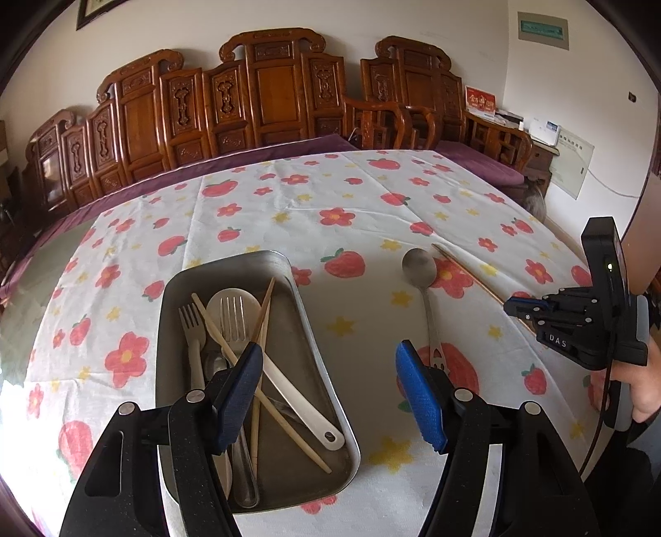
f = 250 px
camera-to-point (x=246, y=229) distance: 14.1 in
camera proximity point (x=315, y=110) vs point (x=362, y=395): Point (x=362, y=395)
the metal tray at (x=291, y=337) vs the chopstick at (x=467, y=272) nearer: The metal tray
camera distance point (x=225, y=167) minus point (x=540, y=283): 23.8 in
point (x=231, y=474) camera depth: 5.3 in
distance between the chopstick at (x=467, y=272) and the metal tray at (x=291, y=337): 9.1 in
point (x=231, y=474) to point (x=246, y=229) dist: 12.4 in
